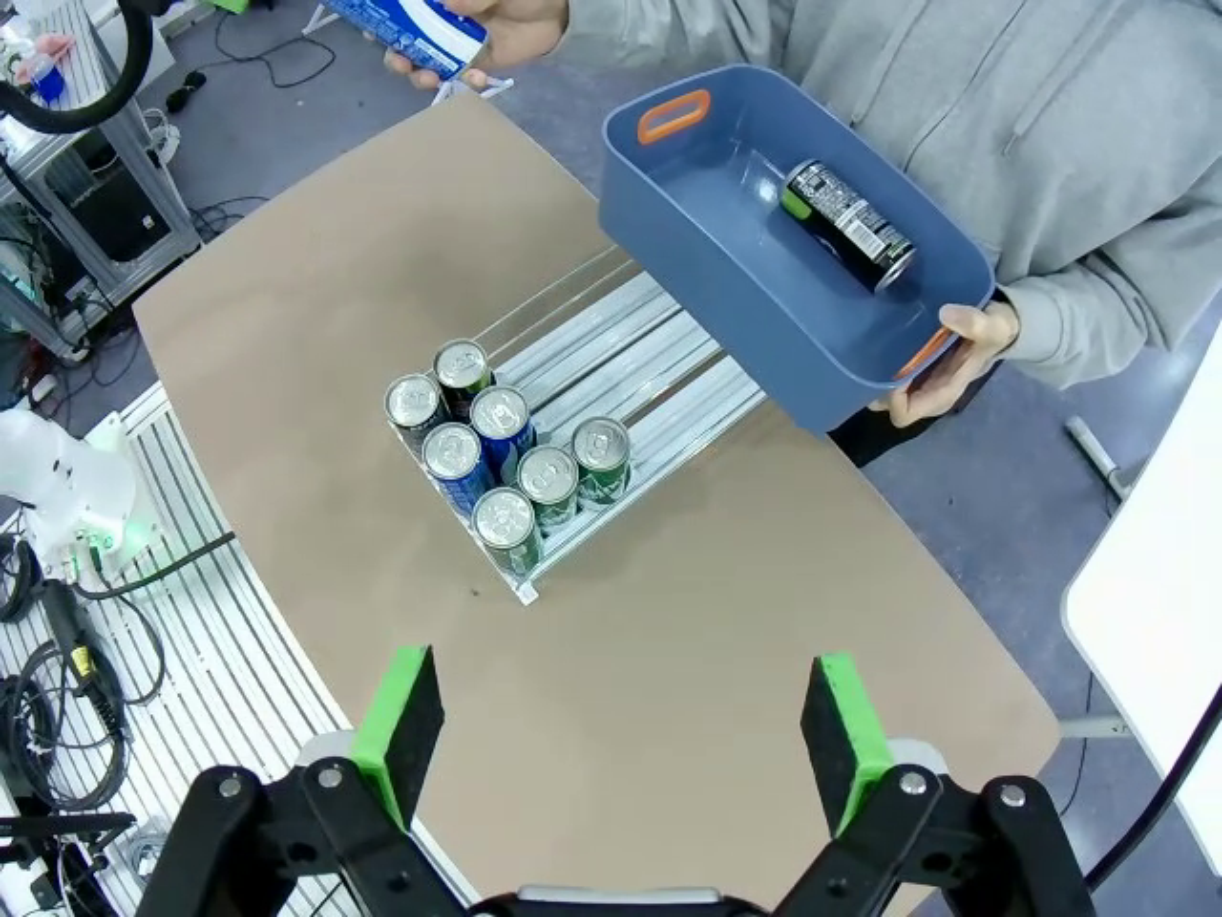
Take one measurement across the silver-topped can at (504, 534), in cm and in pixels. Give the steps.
Actual span ≈ 4.7 cm
Edges: (484, 545), (535, 519)
Apparent span = √((535 − 484)² + (545 − 519)²) = 57 px
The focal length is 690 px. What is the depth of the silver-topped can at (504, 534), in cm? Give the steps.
Distance = focal length × actual span / apparent span = 690 × 4.7 / 57 = 56.9 cm
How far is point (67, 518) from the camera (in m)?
0.71
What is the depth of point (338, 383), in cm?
75.2
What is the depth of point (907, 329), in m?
0.52
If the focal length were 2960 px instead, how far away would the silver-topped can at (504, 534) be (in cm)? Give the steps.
Distance = focal length × actual span / apparent span = 2960 × 4.7 / 57 = 244.1 cm
